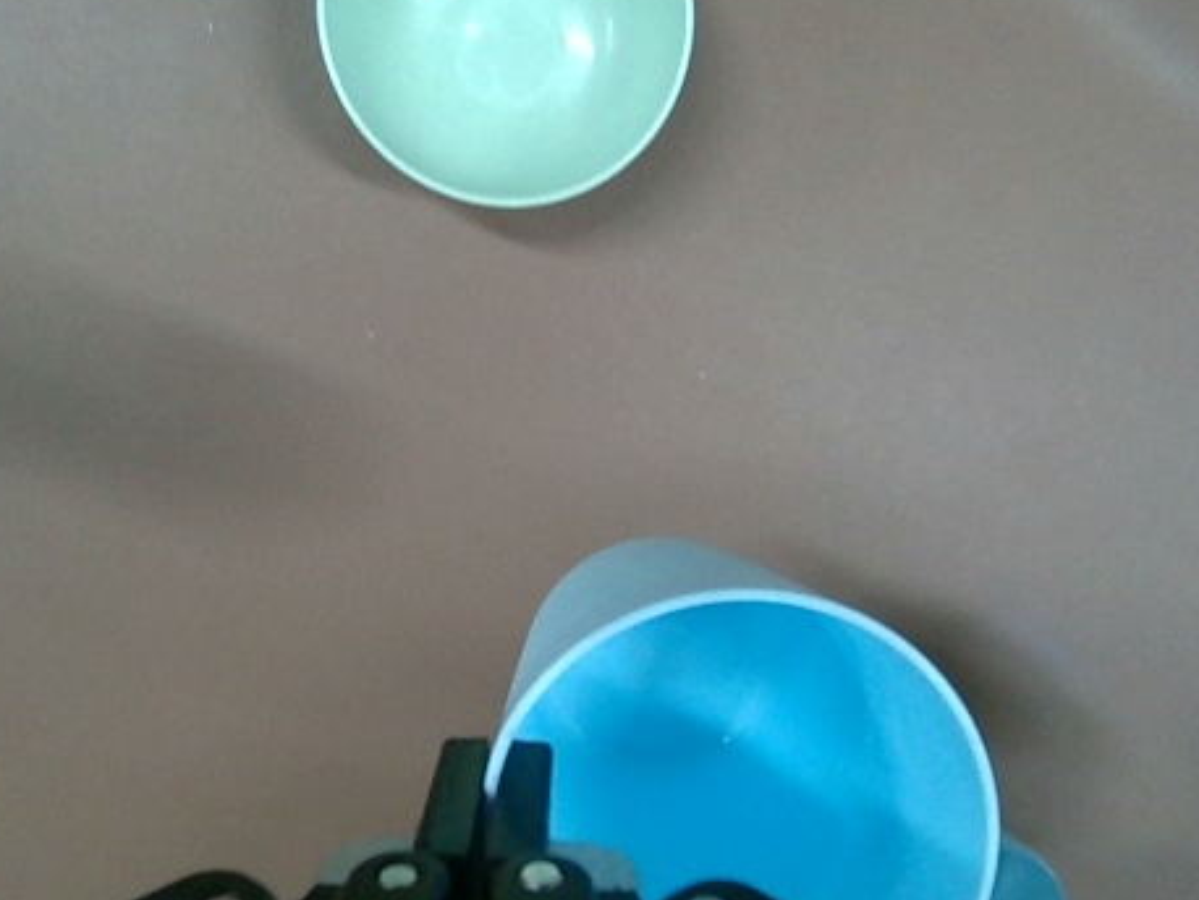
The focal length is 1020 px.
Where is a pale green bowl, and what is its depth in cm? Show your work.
Position in the image: (506, 3)
Opposite edges: (318, 10), (692, 10)
Size in the image = 692 − 318 = 374 px
Real size ≈ 13.5 cm
Distance from the camera = focal length × real size / size in the image = 1020 × 13.5 / 374 = 36.8 cm
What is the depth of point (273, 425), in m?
0.429
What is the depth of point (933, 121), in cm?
43.7
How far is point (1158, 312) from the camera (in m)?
0.463
